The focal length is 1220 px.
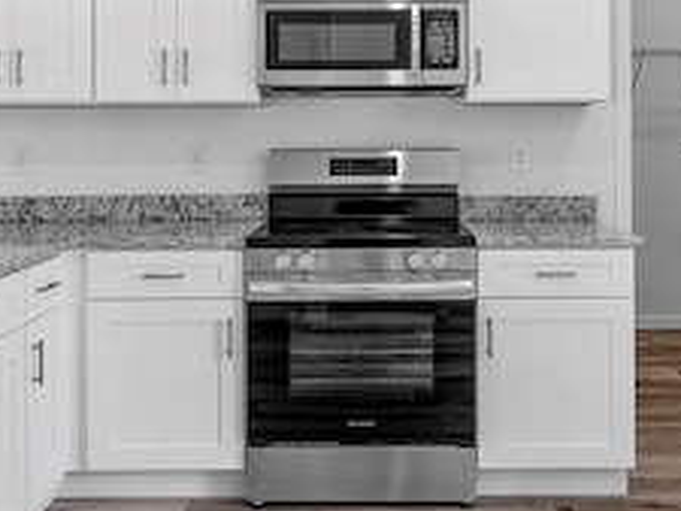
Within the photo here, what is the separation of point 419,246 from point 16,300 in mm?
1283

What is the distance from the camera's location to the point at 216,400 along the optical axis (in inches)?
161

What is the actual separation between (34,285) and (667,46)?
544 cm

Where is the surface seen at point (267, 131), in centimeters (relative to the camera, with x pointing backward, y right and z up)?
(-470, -28, 48)

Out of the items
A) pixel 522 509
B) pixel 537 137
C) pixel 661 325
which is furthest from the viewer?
pixel 661 325

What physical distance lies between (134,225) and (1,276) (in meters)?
1.50

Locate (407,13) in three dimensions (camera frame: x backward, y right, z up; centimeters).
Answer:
(-422, 23, 84)

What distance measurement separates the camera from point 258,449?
4.02 metres

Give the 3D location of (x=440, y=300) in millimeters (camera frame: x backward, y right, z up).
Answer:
(-3960, 328, -148)

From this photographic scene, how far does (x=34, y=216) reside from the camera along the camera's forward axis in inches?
188

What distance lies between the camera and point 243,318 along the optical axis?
4055 mm

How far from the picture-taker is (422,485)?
3.98m

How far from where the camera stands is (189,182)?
4743 mm

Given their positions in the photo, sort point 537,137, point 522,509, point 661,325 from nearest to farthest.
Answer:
point 522,509
point 537,137
point 661,325

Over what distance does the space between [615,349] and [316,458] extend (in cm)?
105

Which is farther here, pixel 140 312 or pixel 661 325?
pixel 661 325

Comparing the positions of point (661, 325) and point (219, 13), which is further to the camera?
point (661, 325)

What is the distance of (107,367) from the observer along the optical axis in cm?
409

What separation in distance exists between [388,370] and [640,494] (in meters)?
0.97

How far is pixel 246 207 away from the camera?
15.5 ft

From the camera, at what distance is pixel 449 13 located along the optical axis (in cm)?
421

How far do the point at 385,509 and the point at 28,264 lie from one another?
4.58 feet

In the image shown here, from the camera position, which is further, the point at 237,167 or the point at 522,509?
the point at 237,167
